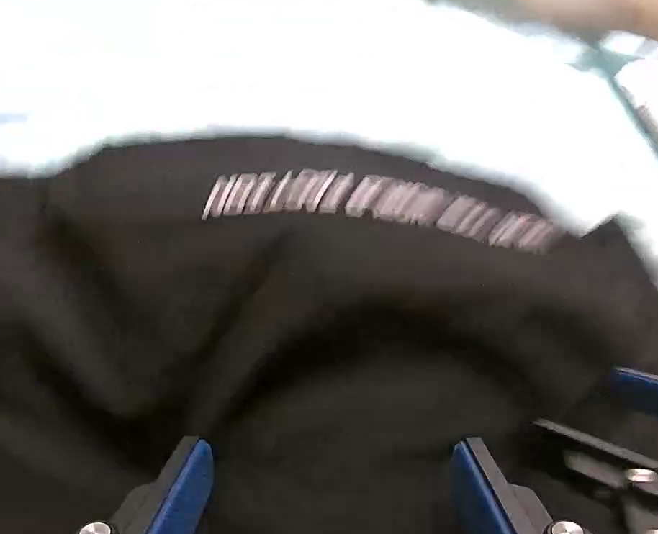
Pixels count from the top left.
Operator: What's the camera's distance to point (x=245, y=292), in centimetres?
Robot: Around 14.8 cm.
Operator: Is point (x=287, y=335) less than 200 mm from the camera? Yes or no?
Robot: Yes
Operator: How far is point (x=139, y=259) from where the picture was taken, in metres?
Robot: Close to 0.149 m.
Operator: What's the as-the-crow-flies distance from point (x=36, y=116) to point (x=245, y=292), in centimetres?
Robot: Around 24.2 cm.
